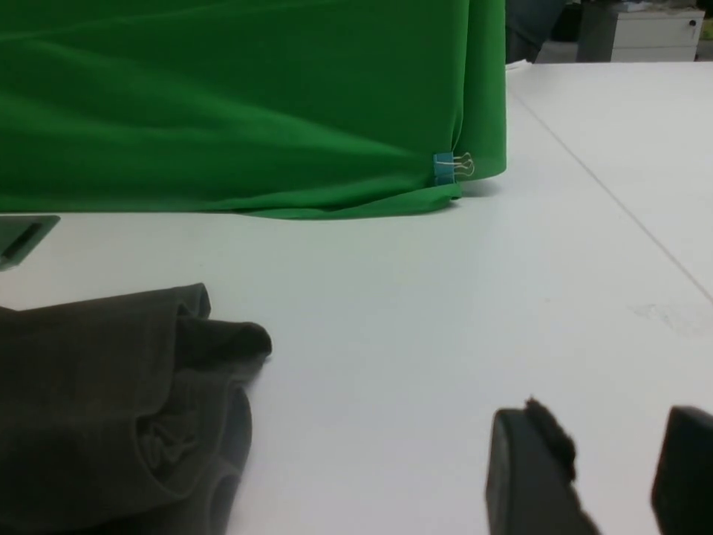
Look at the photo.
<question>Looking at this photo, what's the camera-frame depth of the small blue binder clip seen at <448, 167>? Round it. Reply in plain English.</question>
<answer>The small blue binder clip seen at <448, 167> sits 67 cm from the camera.</answer>
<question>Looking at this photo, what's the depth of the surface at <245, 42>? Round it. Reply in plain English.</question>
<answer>The surface at <245, 42> sits 61 cm from the camera.</answer>
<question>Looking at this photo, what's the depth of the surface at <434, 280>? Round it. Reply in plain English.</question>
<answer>The surface at <434, 280> sits 55 cm from the camera.</answer>
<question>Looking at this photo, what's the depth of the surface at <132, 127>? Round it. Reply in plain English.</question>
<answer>The surface at <132, 127> sits 64 cm from the camera.</answer>
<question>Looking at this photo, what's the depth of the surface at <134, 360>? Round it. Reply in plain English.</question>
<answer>The surface at <134, 360> sits 39 cm from the camera.</answer>
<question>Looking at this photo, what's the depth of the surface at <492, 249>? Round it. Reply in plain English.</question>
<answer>The surface at <492, 249> sits 60 cm from the camera.</answer>
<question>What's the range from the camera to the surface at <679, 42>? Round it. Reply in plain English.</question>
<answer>Looking through the camera, the surface at <679, 42> is about 356 cm away.</answer>
